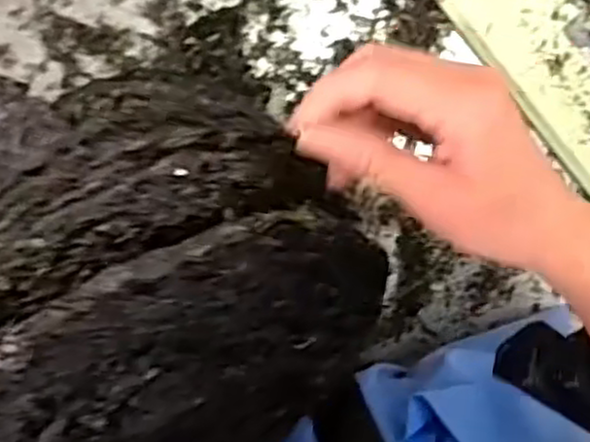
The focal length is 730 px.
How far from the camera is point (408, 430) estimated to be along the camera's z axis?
390 mm

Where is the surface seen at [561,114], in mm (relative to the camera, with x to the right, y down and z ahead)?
(225, -90, 581)

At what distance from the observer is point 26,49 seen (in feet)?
2.040

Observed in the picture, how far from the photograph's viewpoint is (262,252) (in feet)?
0.939

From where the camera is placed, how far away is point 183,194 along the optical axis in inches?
11.75

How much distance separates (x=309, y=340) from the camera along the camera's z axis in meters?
0.370

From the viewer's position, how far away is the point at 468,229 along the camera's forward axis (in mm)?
279

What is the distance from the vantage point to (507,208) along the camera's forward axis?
0.274m

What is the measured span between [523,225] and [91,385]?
170mm

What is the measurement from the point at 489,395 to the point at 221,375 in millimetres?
177

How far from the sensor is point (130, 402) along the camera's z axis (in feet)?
1.040

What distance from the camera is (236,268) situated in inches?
11.22

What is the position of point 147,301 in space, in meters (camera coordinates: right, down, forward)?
(-0.047, 0.027, 0.275)

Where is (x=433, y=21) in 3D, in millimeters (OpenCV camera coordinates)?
(117, -166, 591)
